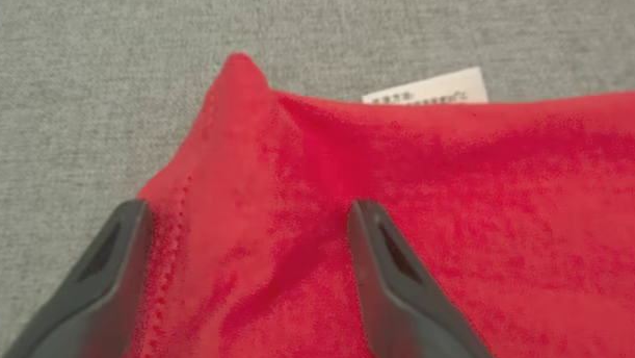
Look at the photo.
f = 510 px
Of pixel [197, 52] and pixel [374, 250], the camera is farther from pixel [197, 52].
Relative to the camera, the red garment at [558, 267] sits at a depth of 10 centimeters.
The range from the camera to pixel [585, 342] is 9 centimeters.
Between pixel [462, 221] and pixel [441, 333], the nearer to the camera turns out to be pixel [441, 333].
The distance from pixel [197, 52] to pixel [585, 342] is 11 centimeters.
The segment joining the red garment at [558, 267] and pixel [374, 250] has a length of 3 centimeters.
